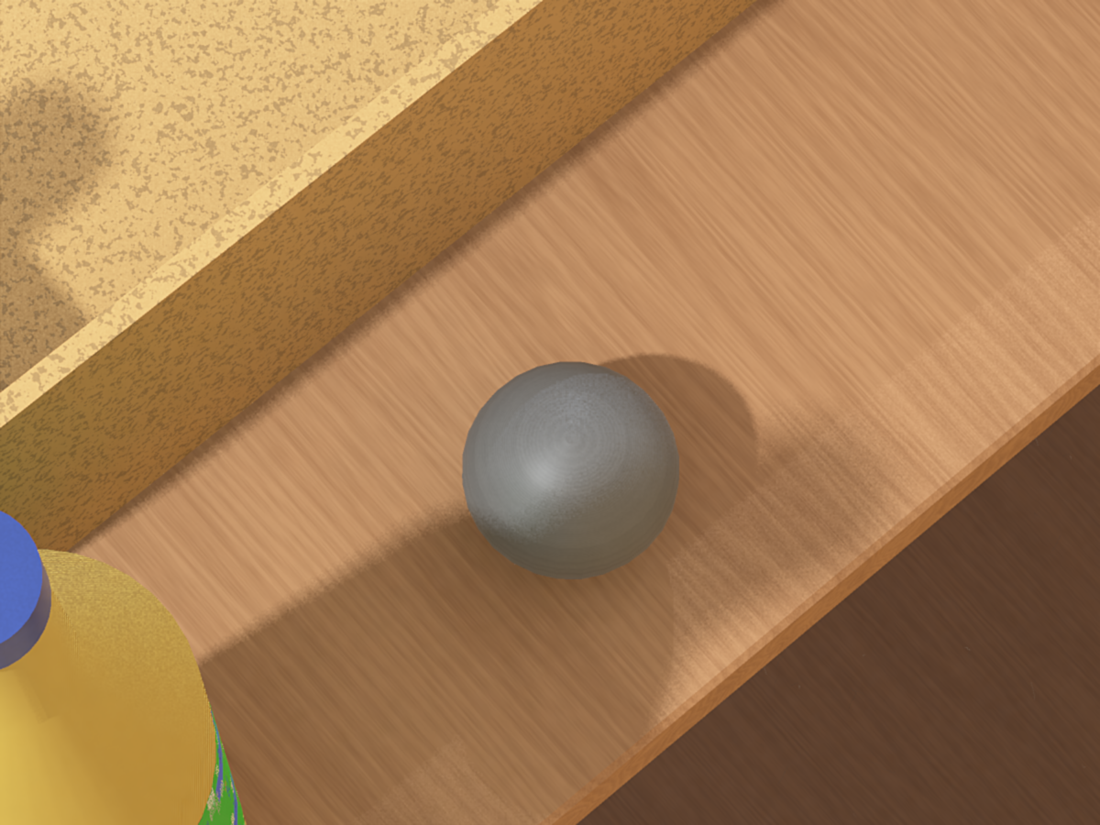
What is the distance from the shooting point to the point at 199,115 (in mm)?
1193

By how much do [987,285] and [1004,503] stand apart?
0.653m

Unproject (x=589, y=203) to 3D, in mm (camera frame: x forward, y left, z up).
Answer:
(1188, -11, 57)

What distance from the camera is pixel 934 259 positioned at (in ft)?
3.883

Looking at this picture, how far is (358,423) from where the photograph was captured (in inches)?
46.04

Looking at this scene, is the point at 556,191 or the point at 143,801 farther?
the point at 556,191

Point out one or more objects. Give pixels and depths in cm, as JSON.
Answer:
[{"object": "ball", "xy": [570, 470], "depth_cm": 110.7}]

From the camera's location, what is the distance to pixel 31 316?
1175mm

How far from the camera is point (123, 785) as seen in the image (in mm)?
930

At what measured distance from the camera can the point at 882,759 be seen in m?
1.794

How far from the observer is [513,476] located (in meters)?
1.112

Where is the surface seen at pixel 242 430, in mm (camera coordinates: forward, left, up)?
(1169, 82, -5)

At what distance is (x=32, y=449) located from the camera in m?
1.073

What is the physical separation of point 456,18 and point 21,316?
5.72 inches

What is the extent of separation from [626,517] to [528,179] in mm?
119

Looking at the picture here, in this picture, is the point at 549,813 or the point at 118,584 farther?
the point at 549,813

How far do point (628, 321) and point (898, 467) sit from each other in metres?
0.083
